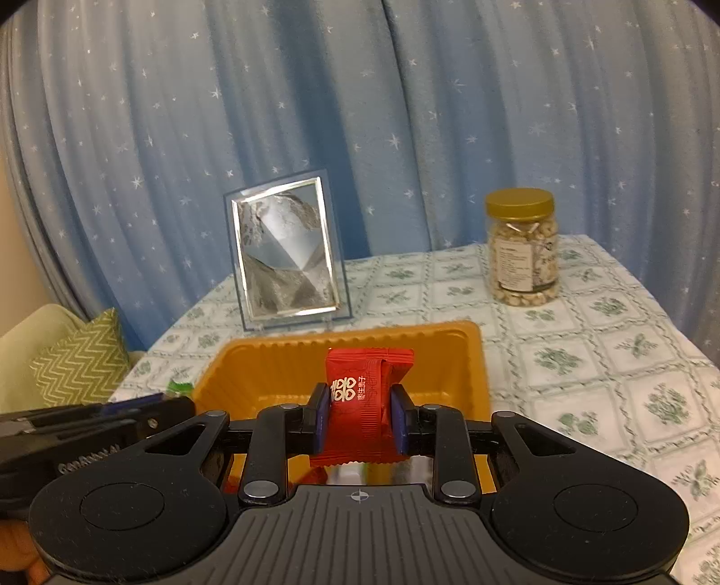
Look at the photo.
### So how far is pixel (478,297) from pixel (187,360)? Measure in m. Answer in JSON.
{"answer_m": 0.453}

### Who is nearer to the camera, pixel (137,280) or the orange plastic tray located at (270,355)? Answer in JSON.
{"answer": "orange plastic tray located at (270,355)"}

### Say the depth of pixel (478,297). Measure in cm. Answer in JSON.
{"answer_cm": 45.5}

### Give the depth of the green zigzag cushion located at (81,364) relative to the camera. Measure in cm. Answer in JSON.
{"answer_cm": 72.4}

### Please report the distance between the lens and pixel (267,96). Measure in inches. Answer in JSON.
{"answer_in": 23.1}

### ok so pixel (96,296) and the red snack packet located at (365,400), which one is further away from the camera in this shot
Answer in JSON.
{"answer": "pixel (96,296)"}

